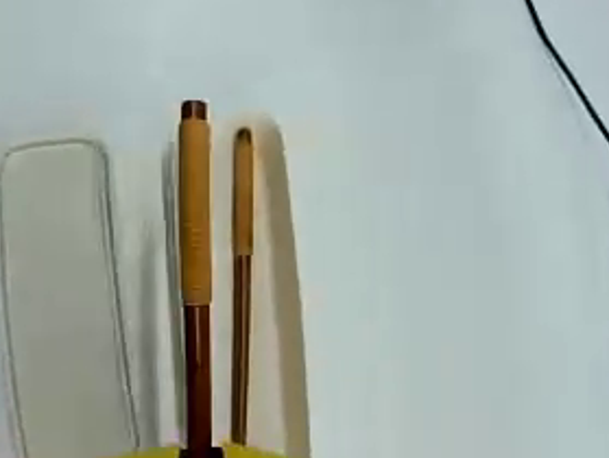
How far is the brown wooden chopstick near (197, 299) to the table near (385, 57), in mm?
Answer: 234
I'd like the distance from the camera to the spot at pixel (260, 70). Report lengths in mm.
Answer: 249
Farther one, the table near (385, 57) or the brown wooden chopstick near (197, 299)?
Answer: table
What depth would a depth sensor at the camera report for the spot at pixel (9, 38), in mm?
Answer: 194
